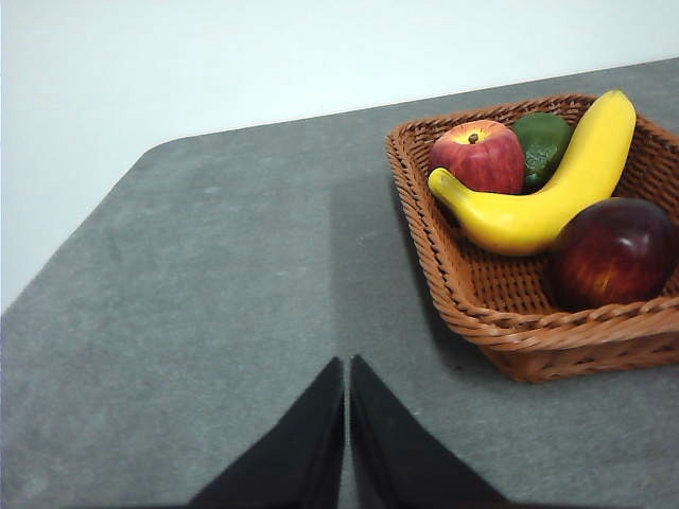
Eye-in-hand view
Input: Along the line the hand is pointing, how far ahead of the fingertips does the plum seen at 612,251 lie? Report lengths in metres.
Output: 0.123 metres
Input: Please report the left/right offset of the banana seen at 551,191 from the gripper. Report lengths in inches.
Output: right: 5.2 inches
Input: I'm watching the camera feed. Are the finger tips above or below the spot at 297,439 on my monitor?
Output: above
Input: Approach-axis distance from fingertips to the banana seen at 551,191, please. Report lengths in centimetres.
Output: 20.5 centimetres
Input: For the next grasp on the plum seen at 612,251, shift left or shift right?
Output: right
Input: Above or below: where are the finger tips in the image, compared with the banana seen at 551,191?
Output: below
